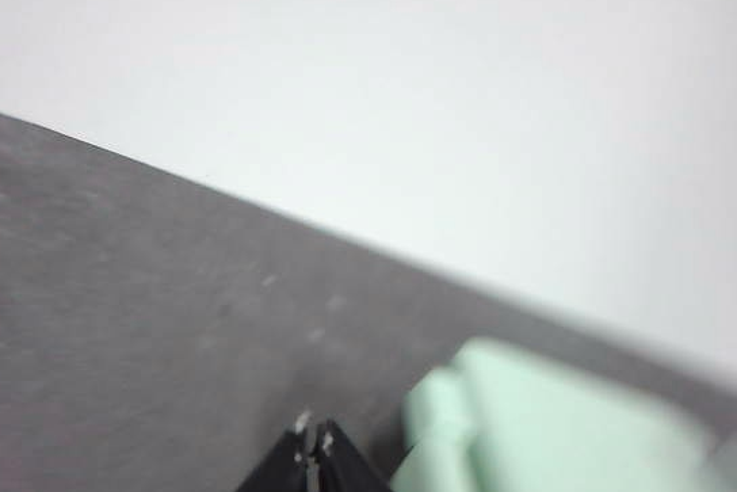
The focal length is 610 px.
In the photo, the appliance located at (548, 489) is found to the right of the gripper.
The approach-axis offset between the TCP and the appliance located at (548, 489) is 105 millimetres.
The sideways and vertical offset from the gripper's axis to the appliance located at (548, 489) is 95 millimetres right and 93 millimetres down.
